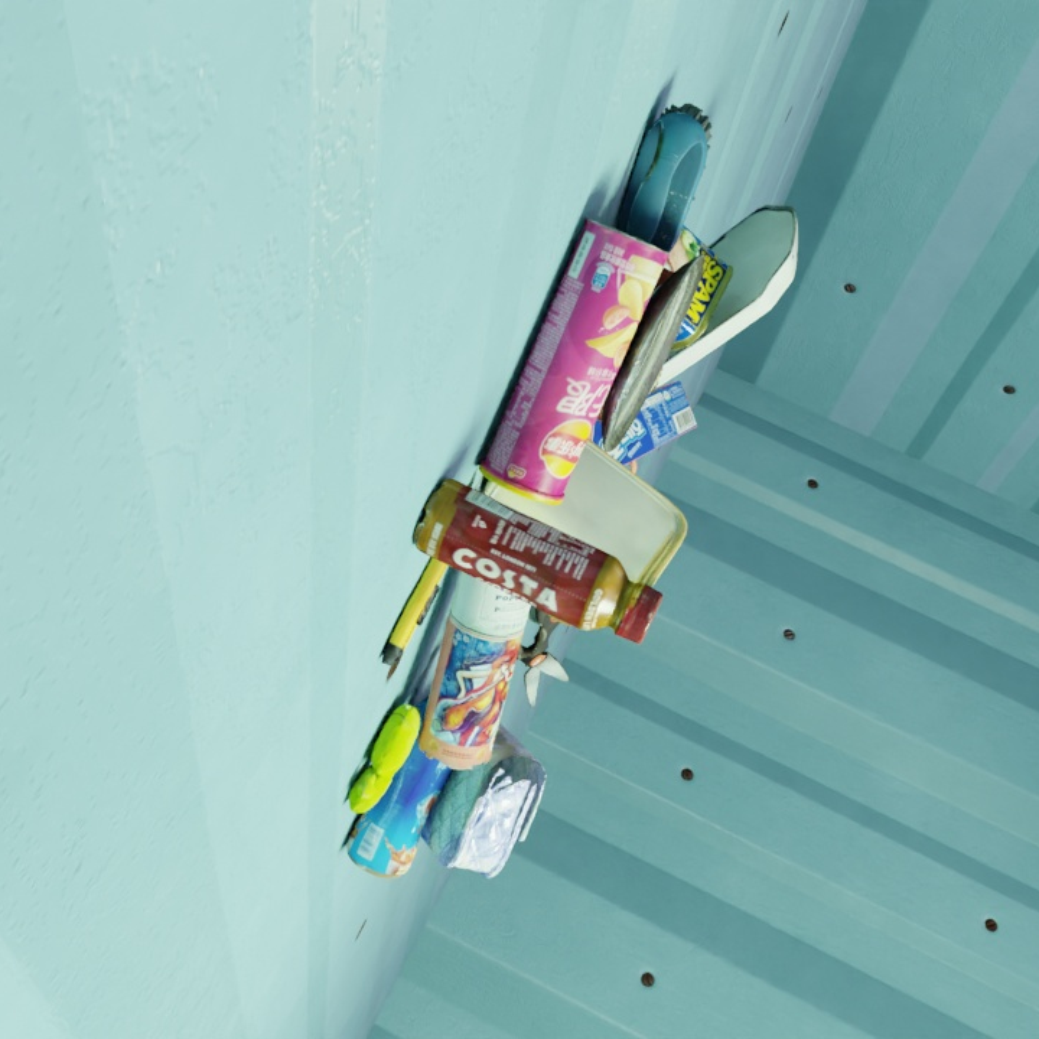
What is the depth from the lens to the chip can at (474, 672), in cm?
116.0
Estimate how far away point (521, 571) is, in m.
0.901
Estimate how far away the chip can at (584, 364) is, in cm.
101.3
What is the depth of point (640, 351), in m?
1.173
